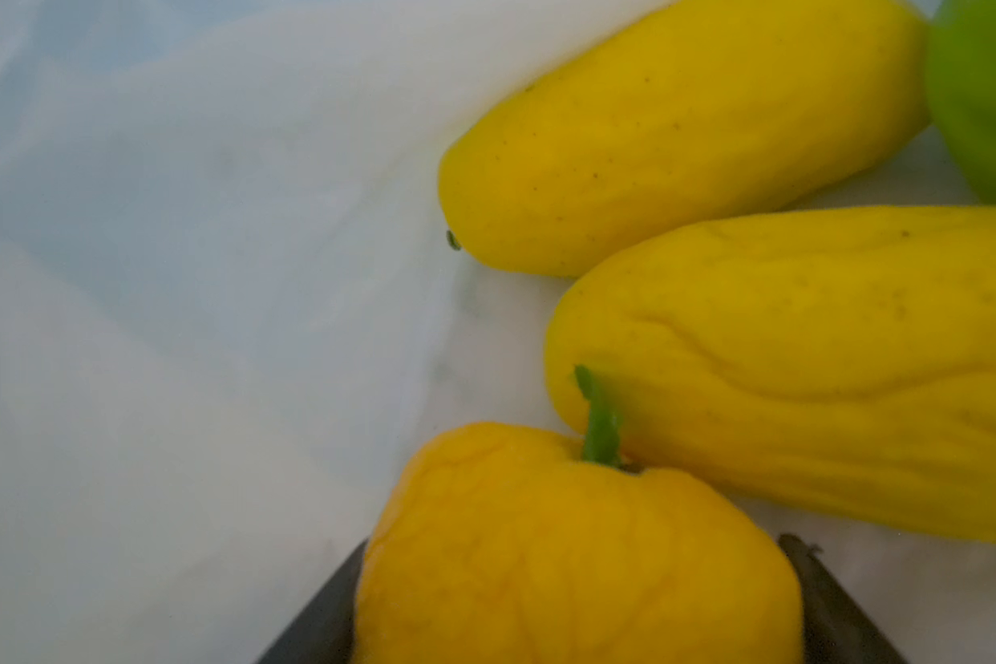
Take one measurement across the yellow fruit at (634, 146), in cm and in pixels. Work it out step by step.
True span ≈ 9.8 cm
Opposite edges: (451, 228), (923, 18)
Span in pixels = √((923 − 451)² + (228 − 18)²) = 517 px
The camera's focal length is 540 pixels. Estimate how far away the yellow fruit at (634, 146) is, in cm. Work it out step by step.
Depth = focal length × true span / span in pixels = 540 × 9.8 / 517 = 10.2 cm
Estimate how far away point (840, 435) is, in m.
0.076
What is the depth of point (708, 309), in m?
0.082
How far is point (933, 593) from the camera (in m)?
0.093
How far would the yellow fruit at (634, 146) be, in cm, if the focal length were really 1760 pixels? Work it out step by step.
Depth = focal length × true span / span in pixels = 1760 × 9.8 / 517 = 33.4 cm
